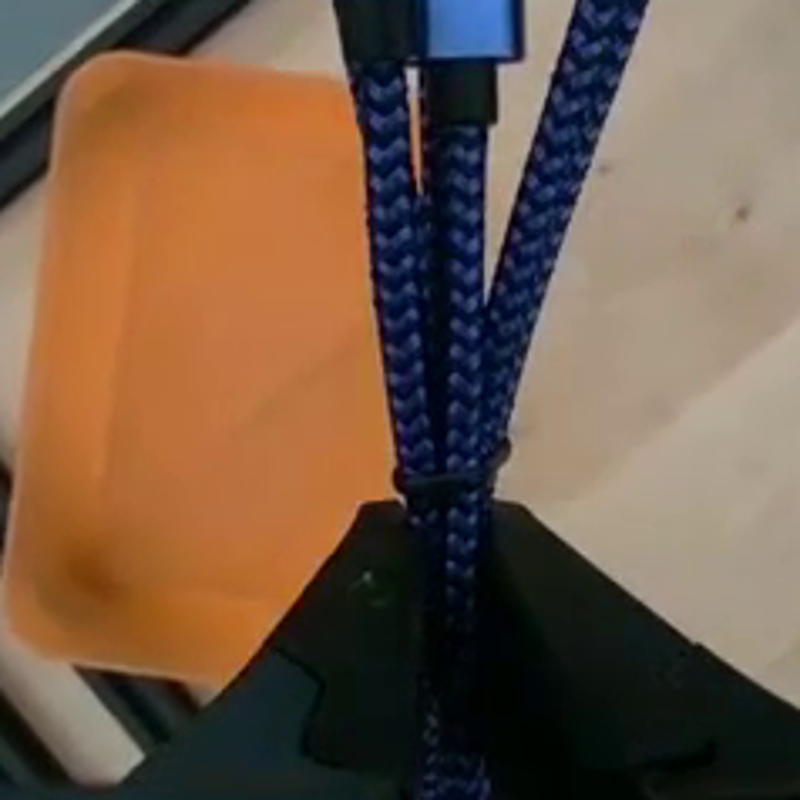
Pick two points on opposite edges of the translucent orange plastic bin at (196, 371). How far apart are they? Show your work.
True size ≈ 18.6 cm
Edge pixels: (176, 681), (255, 68)
Size in the image = sqrt((255 - 176)^2 + (681 - 68)^2) = 618 px
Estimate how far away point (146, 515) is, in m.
0.394
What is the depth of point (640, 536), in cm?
38.3
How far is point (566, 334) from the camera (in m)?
0.382
